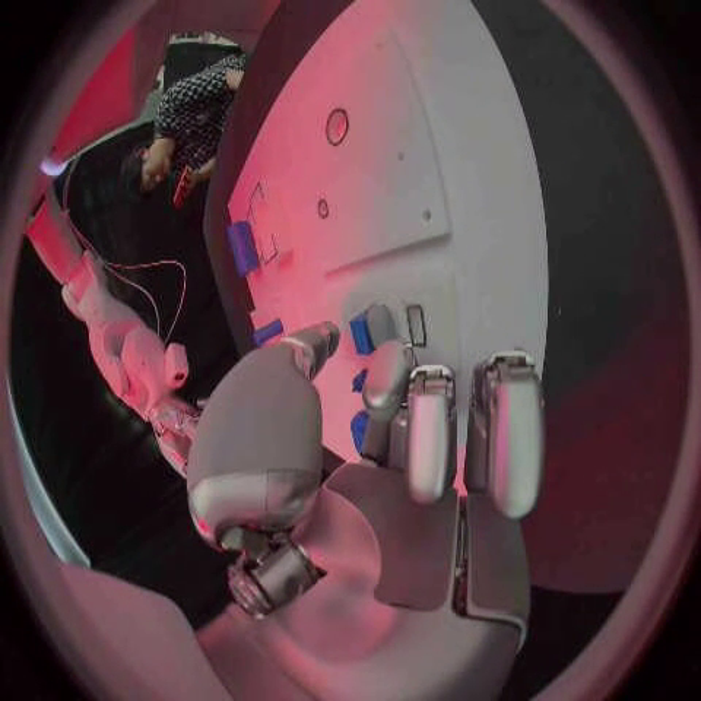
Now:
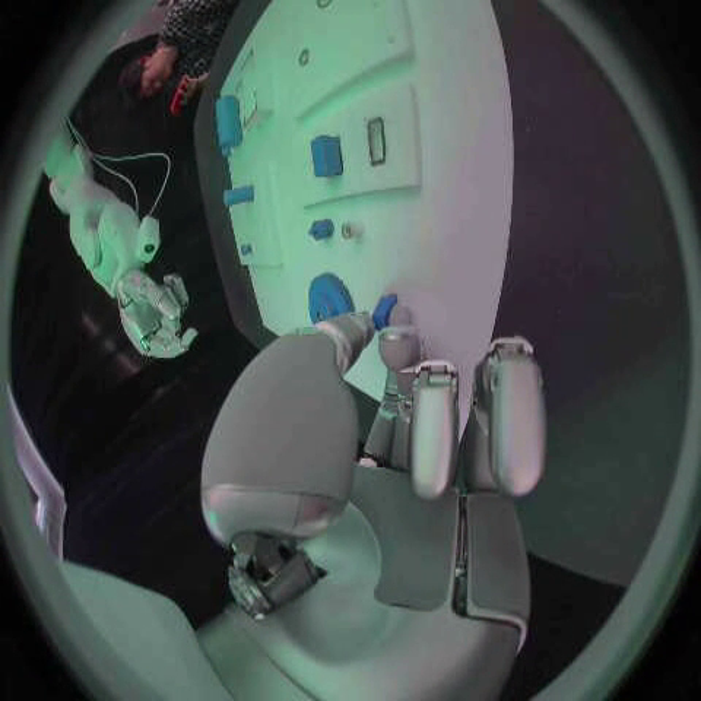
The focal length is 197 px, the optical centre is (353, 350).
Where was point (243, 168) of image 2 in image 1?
[267, 301]
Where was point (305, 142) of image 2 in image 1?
[338, 301]
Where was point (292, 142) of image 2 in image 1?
[322, 296]
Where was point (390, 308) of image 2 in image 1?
hidden
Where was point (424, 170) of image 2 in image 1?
[462, 353]
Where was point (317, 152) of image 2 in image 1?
[360, 339]
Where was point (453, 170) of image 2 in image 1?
[489, 354]
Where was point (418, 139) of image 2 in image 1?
[457, 326]
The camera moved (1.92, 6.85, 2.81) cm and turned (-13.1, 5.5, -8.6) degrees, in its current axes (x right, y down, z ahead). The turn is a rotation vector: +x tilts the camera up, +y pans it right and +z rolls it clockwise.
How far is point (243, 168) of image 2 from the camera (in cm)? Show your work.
Same point in image 1: (267, 301)
Lens distortion: too large to triangulate
Depth ≈ 21.3 cm
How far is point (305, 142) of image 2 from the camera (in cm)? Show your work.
Same point in image 1: (338, 301)
Lens distortion: too large to triangulate
Depth ≈ 13.1 cm
